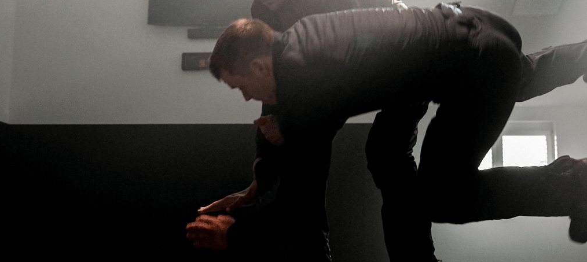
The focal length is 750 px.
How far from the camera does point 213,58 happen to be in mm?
1638

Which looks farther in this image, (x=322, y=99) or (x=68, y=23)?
(x=68, y=23)

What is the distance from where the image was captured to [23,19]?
16.7 feet

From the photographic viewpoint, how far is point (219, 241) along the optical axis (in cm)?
190

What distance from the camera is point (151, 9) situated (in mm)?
4988

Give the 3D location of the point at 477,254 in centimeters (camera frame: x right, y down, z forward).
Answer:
(184, 124, 768)

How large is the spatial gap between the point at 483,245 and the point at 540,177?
6.19m

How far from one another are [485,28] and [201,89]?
11.2 feet

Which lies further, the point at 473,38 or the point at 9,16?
the point at 9,16

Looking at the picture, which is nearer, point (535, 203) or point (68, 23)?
point (535, 203)

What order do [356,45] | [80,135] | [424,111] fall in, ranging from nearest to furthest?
1. [356,45]
2. [424,111]
3. [80,135]

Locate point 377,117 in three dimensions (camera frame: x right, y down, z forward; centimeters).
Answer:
(24, -4, 213)

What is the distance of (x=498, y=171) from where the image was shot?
1796 millimetres

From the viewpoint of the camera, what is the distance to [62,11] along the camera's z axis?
5077 millimetres

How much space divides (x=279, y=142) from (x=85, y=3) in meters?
3.47

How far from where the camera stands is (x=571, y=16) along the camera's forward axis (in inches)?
273

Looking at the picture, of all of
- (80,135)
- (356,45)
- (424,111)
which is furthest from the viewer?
(80,135)

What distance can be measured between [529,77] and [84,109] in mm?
3695

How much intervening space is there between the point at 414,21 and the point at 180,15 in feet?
11.5

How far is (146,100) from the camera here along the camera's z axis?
16.3 feet

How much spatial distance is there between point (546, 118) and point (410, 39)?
8.37 metres

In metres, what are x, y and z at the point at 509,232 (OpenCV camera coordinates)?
(2.23, 1.05, 7.93)

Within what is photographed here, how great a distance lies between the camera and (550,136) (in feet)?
31.4
